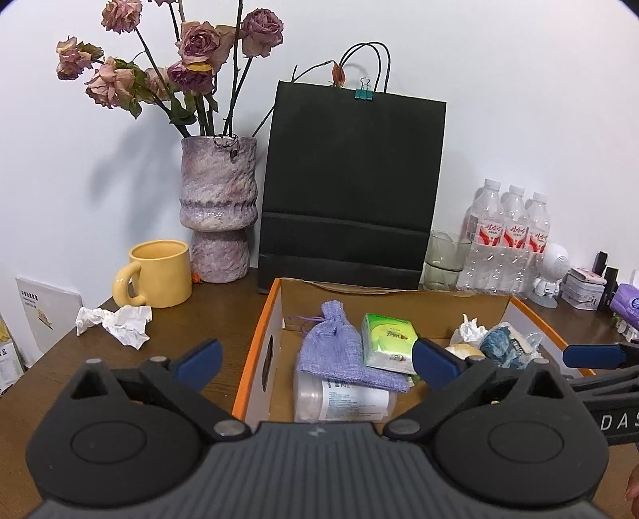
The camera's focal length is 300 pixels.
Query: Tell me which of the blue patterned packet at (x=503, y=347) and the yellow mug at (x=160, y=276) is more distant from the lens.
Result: yellow mug
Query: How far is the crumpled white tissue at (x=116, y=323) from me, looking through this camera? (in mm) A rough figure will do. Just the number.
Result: 306
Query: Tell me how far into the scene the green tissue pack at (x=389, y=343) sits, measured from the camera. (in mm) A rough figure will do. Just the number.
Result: 244
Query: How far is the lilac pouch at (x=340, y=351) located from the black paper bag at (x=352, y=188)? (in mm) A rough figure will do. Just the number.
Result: 248
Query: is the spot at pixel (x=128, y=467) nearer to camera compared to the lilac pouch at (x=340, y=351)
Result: yes
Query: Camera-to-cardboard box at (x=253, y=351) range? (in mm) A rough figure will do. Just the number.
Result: 215
